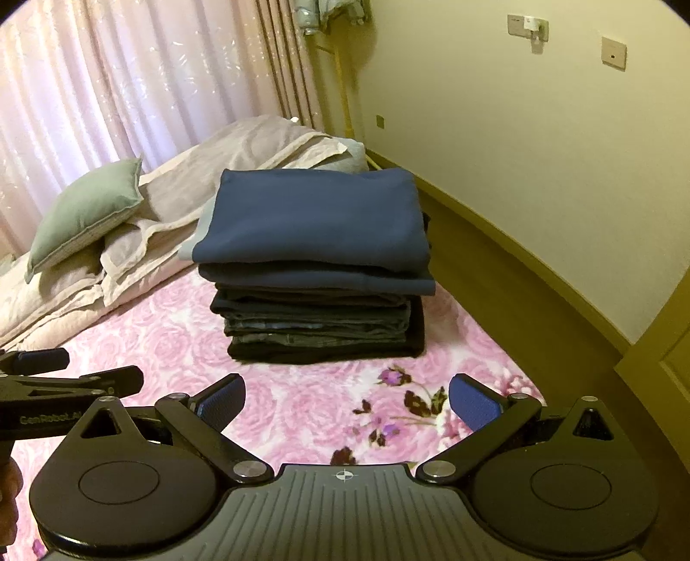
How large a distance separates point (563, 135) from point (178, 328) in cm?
146.1

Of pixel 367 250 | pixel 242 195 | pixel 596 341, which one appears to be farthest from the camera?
pixel 596 341

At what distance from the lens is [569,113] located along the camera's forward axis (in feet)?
2.665

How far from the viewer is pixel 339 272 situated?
45.1 cm

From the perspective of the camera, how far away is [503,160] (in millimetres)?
1261

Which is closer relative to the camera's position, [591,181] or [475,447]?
[475,447]

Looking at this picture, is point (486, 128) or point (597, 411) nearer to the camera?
point (597, 411)

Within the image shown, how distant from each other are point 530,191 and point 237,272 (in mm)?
1350

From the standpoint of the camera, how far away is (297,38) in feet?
4.763

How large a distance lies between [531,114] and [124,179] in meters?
1.498

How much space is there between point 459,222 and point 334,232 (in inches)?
62.31

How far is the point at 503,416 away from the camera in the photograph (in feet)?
0.250

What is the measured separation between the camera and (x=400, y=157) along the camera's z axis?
1.997m

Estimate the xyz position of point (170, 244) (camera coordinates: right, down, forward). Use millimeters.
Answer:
(-449, -151, 752)

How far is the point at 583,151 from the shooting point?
0.854 meters

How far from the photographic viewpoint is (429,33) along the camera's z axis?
1.126 meters

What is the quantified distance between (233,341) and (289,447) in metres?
0.236

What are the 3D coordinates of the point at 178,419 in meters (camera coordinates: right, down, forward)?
(-0.043, 0.031, 0.073)

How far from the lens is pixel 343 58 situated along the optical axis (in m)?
1.686

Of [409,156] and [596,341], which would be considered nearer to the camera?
[596,341]

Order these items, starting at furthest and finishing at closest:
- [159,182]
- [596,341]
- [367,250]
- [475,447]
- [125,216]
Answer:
[596,341] → [159,182] → [125,216] → [367,250] → [475,447]

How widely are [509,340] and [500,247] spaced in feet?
1.941

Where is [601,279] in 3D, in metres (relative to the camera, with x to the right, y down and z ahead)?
(1.140, -0.097, 1.050)
